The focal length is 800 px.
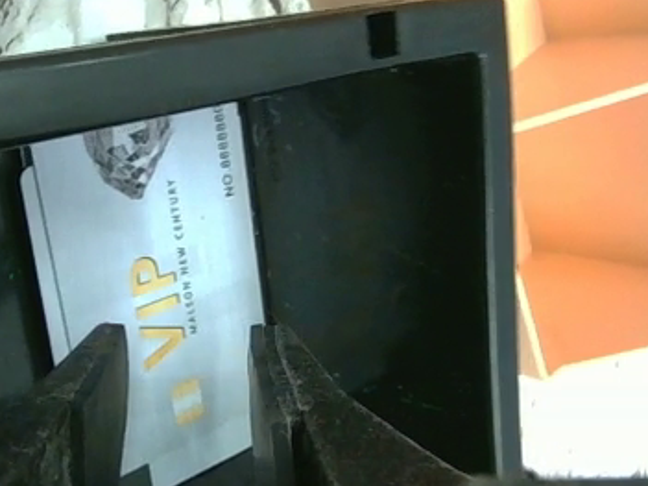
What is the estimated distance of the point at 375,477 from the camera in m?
0.078

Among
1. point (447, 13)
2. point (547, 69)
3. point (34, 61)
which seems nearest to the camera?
point (34, 61)

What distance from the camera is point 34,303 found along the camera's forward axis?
6.66 inches

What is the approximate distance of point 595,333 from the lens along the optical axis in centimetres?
26.0

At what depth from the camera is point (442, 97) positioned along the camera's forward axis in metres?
0.152

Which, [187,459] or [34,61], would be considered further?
[187,459]

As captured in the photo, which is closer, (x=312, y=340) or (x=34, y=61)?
(x=34, y=61)

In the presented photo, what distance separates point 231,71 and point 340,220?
0.251ft

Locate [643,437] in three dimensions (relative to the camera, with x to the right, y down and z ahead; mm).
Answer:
(151, 93, 401)

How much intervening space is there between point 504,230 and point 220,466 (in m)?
0.098

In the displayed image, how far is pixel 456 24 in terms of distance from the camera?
13.8 centimetres

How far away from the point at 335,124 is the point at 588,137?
0.385 feet

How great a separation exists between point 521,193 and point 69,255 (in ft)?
0.583

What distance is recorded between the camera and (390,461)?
84mm

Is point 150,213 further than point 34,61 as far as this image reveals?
Yes

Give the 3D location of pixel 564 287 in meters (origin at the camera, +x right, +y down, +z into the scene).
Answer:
(0.080, 0.015, 0.283)

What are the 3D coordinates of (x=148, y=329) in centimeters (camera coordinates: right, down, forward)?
(-4.1, 2.0, 18.5)

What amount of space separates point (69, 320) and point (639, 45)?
165mm

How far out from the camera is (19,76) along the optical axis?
0.087 meters

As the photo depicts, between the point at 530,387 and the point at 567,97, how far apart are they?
0.146 metres

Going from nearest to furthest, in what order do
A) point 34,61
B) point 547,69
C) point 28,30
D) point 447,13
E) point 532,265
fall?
point 34,61, point 447,13, point 28,30, point 547,69, point 532,265

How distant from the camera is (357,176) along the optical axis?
17.3cm

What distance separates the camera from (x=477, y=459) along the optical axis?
0.171 m
